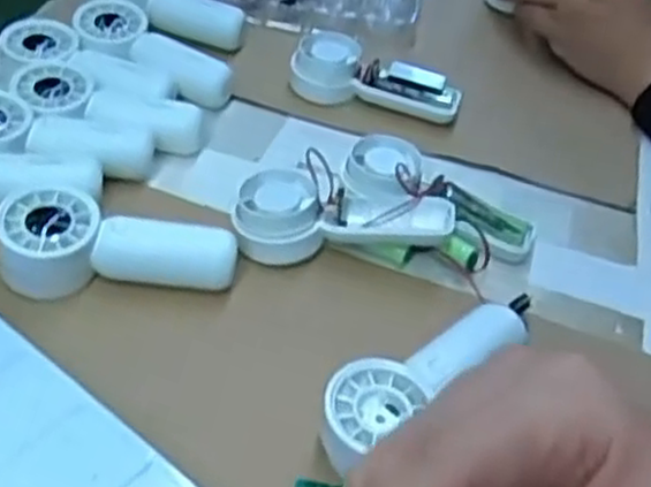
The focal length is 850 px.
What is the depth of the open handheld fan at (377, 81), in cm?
55.2
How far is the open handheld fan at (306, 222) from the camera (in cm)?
44.3
